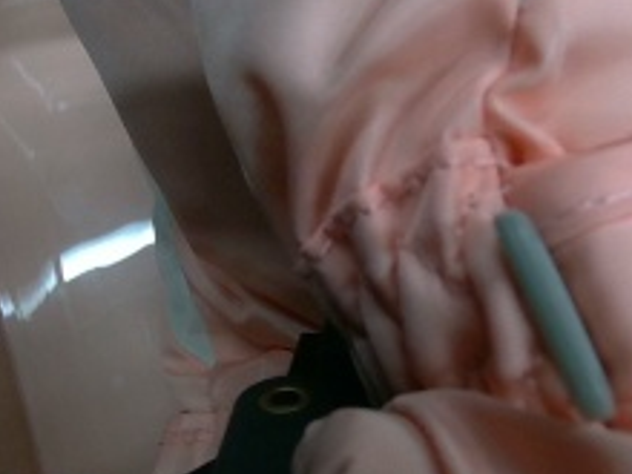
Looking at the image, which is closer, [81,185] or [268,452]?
[268,452]

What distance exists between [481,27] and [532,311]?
3.5cm

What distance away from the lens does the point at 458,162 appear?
7.3 centimetres

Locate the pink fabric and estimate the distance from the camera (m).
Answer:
(412,101), 0.077 m

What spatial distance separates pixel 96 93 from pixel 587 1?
0.565 ft

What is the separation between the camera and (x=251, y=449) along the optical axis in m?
0.07

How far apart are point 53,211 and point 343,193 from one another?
141mm

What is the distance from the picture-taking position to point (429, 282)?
0.07 m

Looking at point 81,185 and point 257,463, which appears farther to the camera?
point 81,185

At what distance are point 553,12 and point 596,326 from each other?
37 mm

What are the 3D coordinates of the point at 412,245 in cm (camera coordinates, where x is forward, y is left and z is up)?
(7.6, -1.2, -0.1)

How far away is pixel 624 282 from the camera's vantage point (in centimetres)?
6.2

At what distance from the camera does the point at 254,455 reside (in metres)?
0.07

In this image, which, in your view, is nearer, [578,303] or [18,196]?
[578,303]

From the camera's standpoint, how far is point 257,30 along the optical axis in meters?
0.08

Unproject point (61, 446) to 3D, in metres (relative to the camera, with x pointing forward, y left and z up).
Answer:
(0.178, 0.067, -0.057)

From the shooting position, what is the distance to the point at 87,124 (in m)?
0.21

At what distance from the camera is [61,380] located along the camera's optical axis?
0.18 metres
